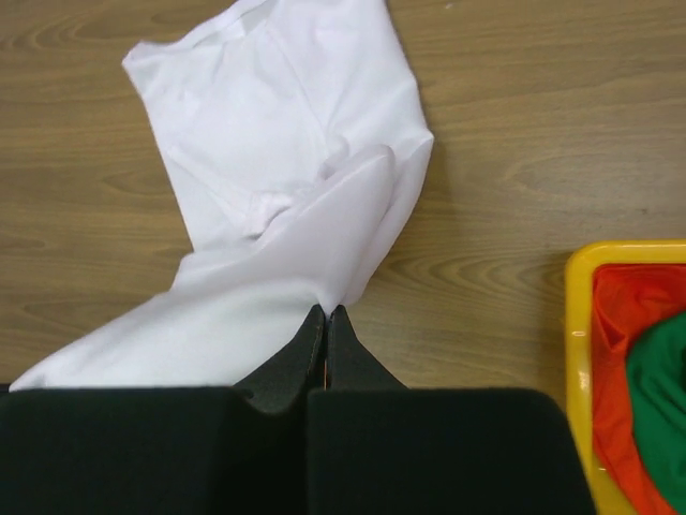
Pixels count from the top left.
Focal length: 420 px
How much farther pixel x=88, y=145 is than pixel x=502, y=144 from the camera: five inches.
How much farther pixel x=243, y=83 is than pixel x=230, y=361 from the camera: seven inches.
How much farther pixel x=120, y=41 is than pixel x=654, y=202 from the camera: five inches.
The camera is separated from pixel x=644, y=391 by ten inches.
The 3D distance between pixel x=88, y=145 and pixel x=230, y=361 comes to fourteen inches.
